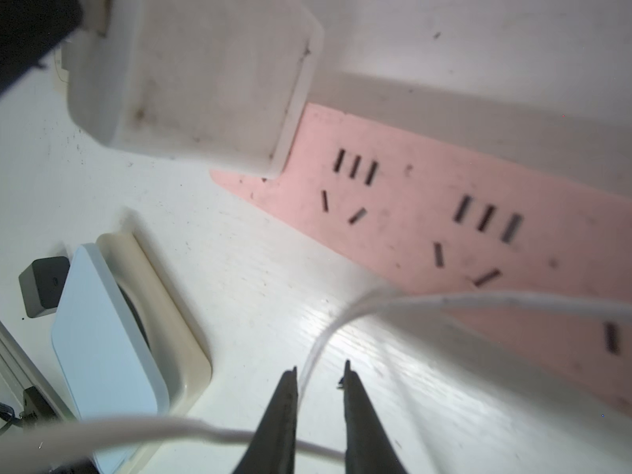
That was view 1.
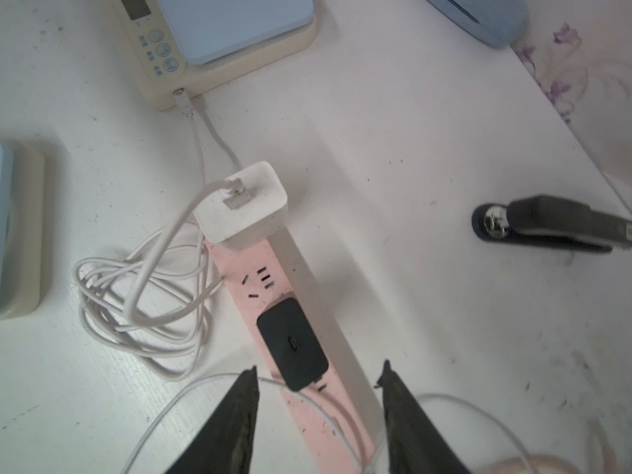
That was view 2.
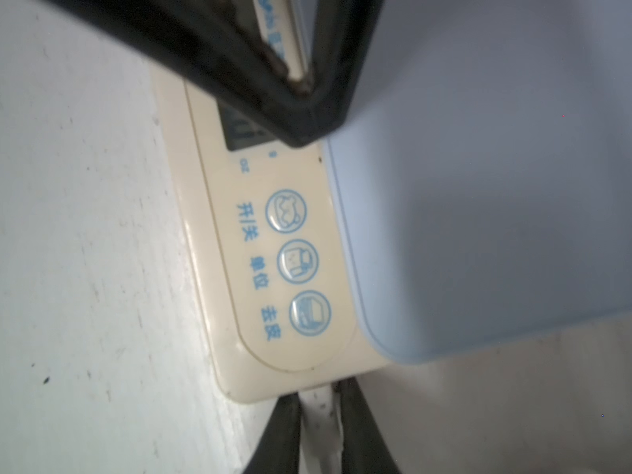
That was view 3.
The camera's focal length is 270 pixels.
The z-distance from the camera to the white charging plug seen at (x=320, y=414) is 10cm.
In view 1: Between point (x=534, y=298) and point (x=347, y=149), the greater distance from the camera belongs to point (x=347, y=149).
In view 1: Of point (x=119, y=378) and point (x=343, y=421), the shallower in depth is point (x=343, y=421).
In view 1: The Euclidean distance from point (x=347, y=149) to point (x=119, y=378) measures 20cm.
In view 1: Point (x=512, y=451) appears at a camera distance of 10cm.
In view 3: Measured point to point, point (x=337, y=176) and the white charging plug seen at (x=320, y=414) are 8cm apart.
